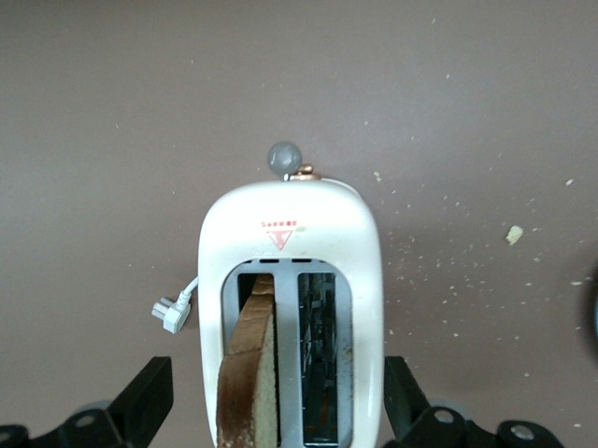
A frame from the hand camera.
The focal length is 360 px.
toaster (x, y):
(291, 224)
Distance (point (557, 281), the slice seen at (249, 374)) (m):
0.355
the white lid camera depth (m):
Can't see any white lid
